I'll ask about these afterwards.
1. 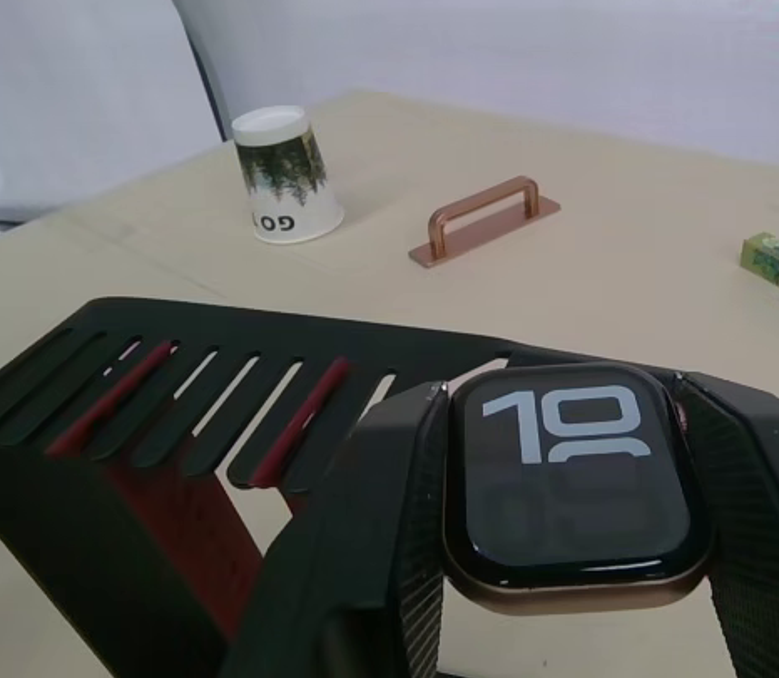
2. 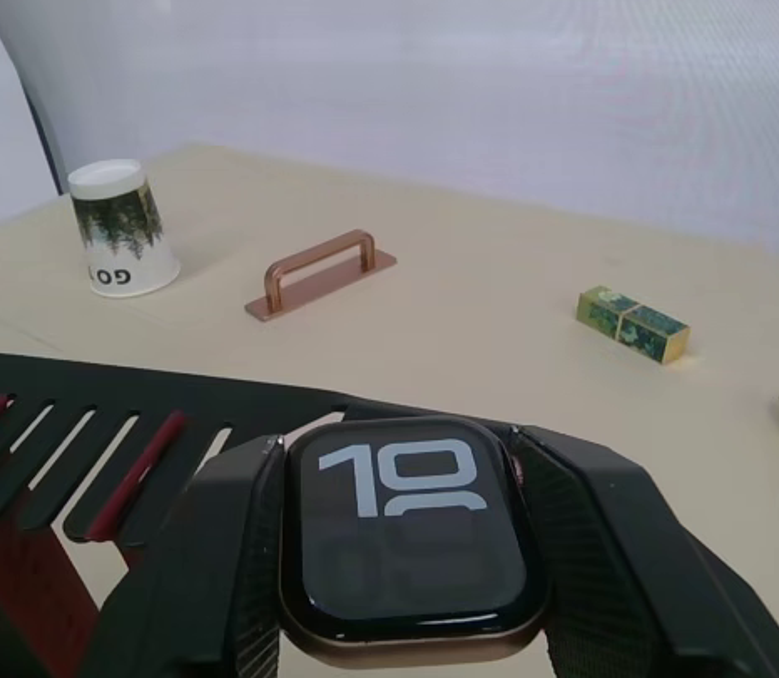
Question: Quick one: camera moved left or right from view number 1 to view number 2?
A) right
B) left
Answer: A

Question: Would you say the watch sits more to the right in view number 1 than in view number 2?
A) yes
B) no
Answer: A

